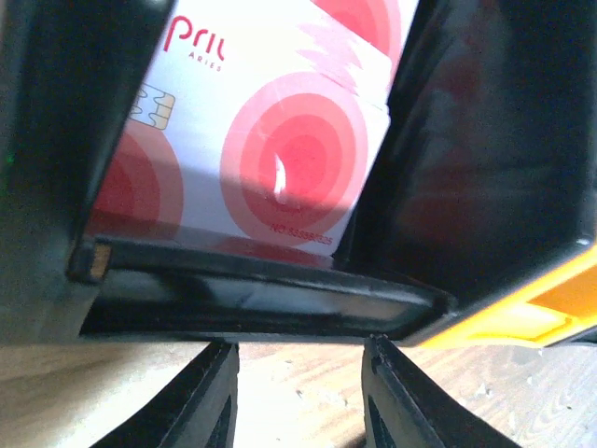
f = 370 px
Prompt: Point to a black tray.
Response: (281,299)

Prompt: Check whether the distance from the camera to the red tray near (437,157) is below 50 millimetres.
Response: Not found

